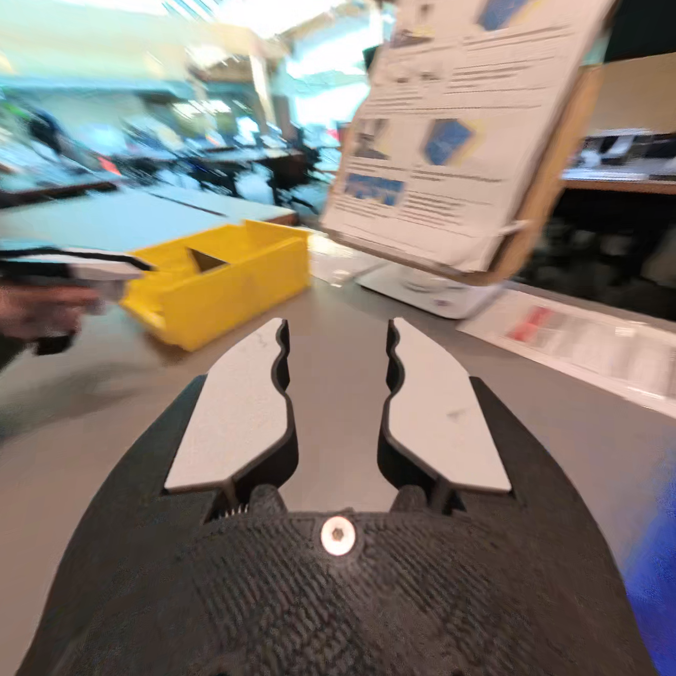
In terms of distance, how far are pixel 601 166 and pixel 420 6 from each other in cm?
153.1

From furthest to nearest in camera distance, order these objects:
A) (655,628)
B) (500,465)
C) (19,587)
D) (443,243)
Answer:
(443,243) → (19,587) → (655,628) → (500,465)

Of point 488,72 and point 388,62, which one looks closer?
point 488,72

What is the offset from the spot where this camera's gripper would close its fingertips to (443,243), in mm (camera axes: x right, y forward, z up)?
(133, 214, 112)

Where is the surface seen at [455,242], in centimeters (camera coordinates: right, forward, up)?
(14.5, 34.9, 11.8)

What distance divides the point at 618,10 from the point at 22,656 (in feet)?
6.05

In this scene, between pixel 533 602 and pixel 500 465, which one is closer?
pixel 533 602

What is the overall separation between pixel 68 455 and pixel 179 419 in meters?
0.33

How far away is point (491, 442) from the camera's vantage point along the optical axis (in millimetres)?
71

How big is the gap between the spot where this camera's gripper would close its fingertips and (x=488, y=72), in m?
0.40

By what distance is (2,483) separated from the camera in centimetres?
26.7

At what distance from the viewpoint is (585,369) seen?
0.34 m

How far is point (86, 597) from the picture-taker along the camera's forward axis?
0.05m

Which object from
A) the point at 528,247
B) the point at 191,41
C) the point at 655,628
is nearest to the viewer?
the point at 655,628

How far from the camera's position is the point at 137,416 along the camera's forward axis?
1.058 ft

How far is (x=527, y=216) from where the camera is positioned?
1.006ft

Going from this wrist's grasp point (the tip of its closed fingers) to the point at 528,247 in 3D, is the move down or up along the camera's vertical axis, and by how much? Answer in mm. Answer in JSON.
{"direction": "up", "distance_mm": 92}

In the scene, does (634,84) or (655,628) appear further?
(634,84)

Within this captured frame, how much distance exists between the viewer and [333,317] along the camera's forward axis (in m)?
0.47

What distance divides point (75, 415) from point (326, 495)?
311 millimetres

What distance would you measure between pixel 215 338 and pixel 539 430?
1.406 ft

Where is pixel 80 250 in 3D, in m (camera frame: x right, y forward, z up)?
(-0.289, 0.318, 0.099)

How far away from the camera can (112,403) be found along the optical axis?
0.34 metres

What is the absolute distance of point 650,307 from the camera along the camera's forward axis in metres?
1.61

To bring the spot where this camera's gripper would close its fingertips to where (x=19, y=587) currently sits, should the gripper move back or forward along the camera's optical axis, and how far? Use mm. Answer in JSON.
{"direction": "forward", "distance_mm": 57}

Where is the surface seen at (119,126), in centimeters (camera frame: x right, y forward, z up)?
(-366.8, 476.9, 356.1)

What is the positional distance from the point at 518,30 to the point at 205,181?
199.47 inches
